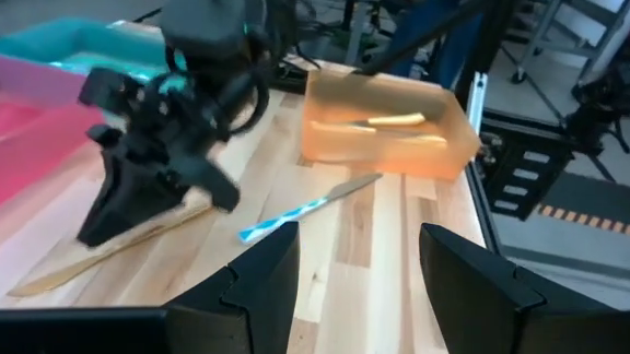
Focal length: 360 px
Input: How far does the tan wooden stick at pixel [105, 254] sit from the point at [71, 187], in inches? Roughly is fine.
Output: The point at [71, 187] and the tan wooden stick at pixel [105, 254] are 5 in apart.
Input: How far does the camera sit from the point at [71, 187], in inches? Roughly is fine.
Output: The z-distance from the camera to the point at [71, 187] is 16 in.
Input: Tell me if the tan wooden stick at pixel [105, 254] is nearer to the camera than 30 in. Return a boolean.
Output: True
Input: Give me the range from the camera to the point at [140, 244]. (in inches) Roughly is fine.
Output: The point at [140, 244] sits 14 in from the camera.
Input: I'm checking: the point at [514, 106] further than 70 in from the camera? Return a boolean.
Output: True
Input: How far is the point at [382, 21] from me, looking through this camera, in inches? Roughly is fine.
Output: In camera coordinates, the point at [382, 21] has a depth of 129 in.
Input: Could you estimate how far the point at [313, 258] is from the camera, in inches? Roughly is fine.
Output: In this image, the depth of the point at [313, 258] is roughly 15 in.
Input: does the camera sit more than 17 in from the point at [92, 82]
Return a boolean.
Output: False
